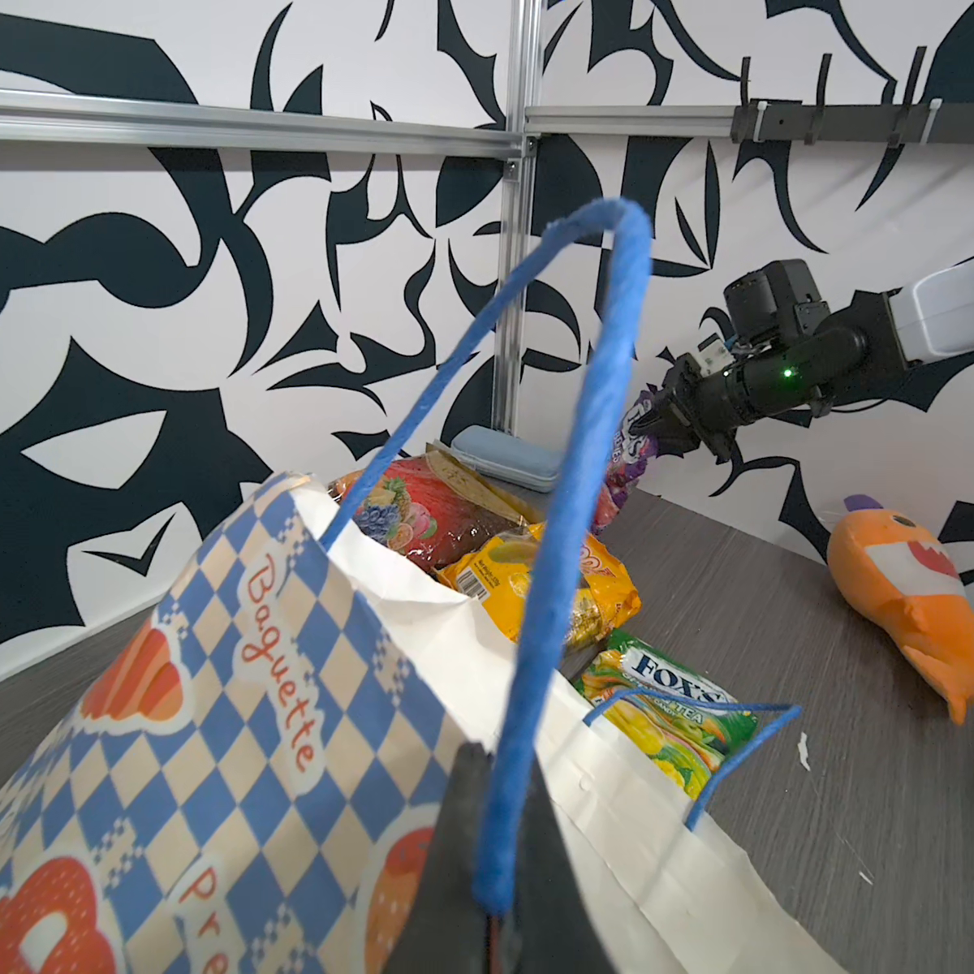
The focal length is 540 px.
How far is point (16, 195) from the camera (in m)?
0.414
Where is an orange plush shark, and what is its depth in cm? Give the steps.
Position in the image: (889, 566)
Endpoints: (883, 629), (954, 567)
Size in the image = √((954 − 883)² + (629 − 567)²) = 94 px
True size ≈ 8.8 cm
Distance from the camera = focal length × true size / size in the image = 540 × 8.8 / 94 = 50.6 cm
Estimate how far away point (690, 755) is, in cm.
41.2
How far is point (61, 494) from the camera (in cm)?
49.5
